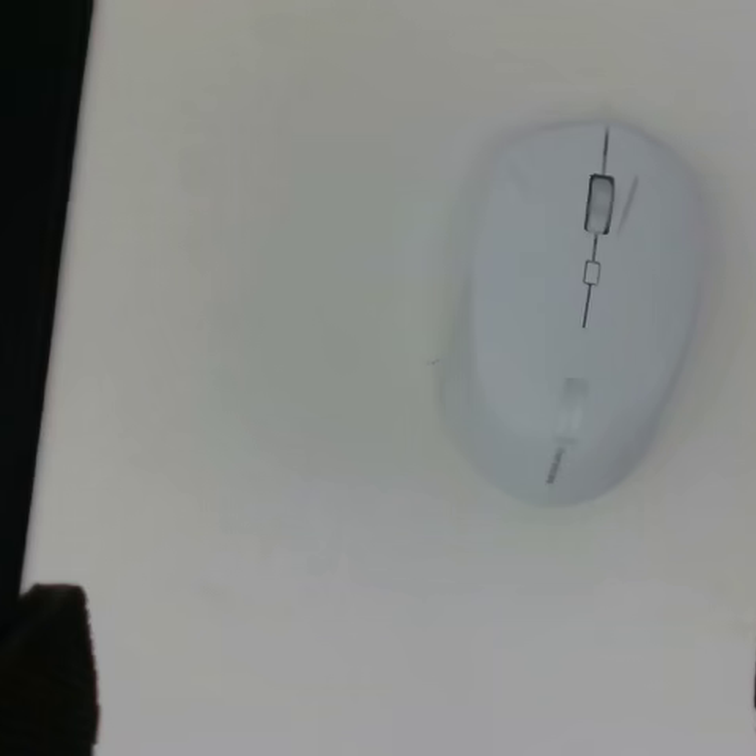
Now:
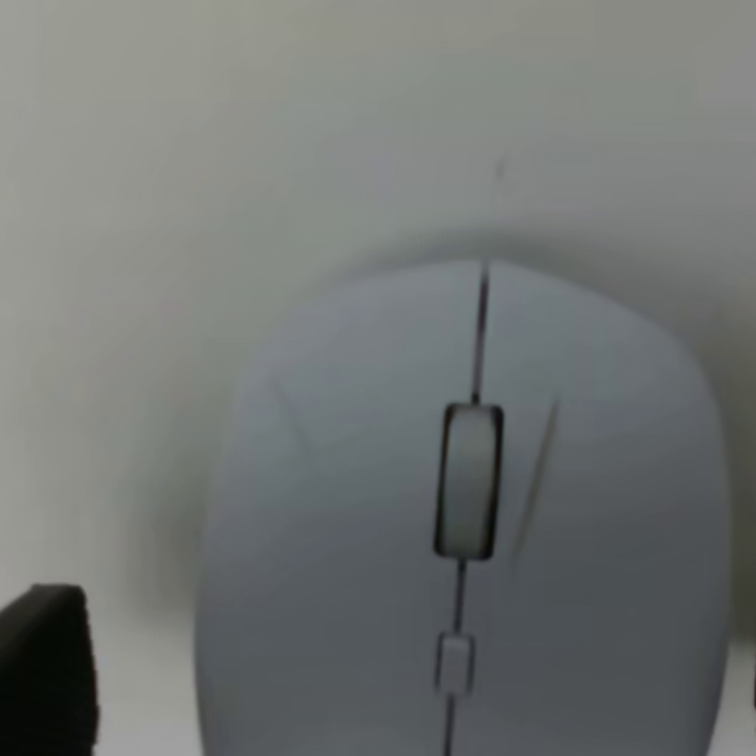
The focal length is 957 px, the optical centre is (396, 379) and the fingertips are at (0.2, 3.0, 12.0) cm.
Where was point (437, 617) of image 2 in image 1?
[584, 254]
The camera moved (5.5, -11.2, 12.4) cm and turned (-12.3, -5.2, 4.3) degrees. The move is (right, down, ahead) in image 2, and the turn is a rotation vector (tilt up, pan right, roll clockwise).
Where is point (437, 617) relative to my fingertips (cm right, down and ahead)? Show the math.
Same point in image 1: (584, 254)
Lens distortion: small
Corrected for the turn = (584, 254) rotated by (12.3, 5.2, -4.3) degrees = (671, 11)
Disparity in y = 11 - 617 = -606 px
Pixels from centre = 11 - 379 = -368 px
Depth = (focal length * move down - pixels from centre * move ahead) / disparity = (957 * (-11.2) - (-368) * 12.4) / (-606) = (-10718.4 - (-4563.2)) / (-606) = -6155.2 / (-606) = 10.2 cm
Right of the camera = (x - centre x) * depth / focal length = (437 - 396) * 10.2 / 957 = 0.4 cm
Down from the camera = (y - centre y) * depth / focal length = (617 - 379) * 10.2 / 957 = 2.5 cm
Offset = (right, down, depth) - fingertips = (0.4, 2.5, 10.2) - (0.2, 3.0, 12.0) = (0.2, -0.5, -1.8) cm
Would the fingertips close on that exact spot? maybe
